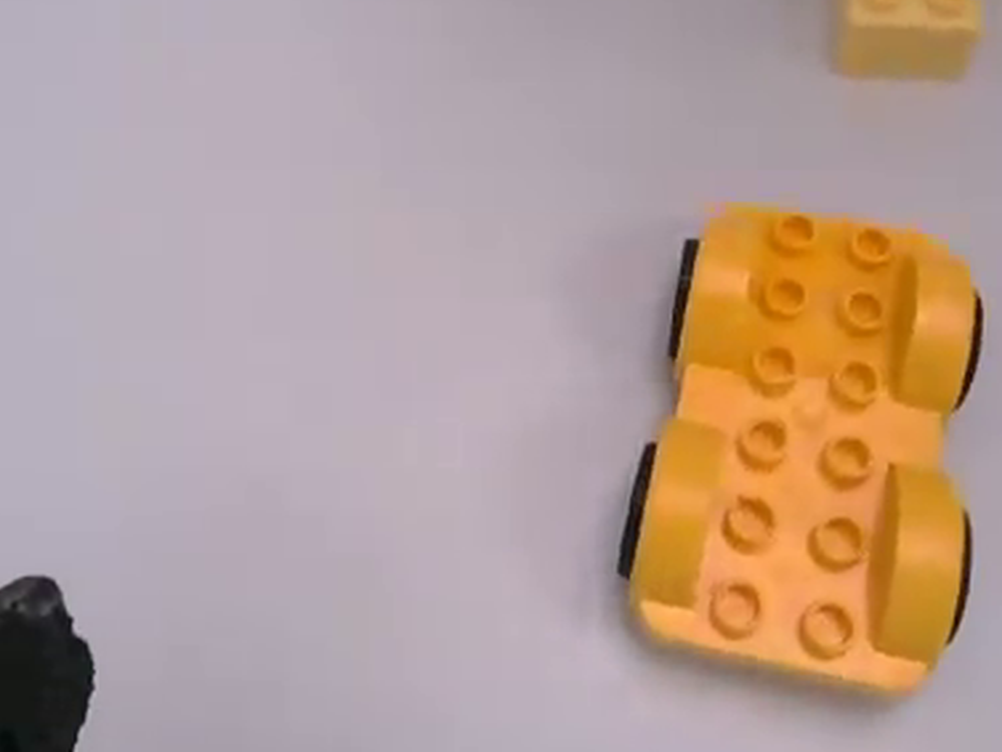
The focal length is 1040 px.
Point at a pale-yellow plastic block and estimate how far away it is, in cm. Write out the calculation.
Location: (907, 9)
Edges: (835, 3), (979, 3)
Size in pixels = 979 − 835 = 144 px
Physical size ≈ 3.5 cm
Distance from the camera = focal length × physical size / size in pixels = 1040 × 3.5 / 144 = 25.3 cm
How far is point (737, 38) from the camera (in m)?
0.28
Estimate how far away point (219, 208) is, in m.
0.26
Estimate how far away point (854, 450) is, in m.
0.20
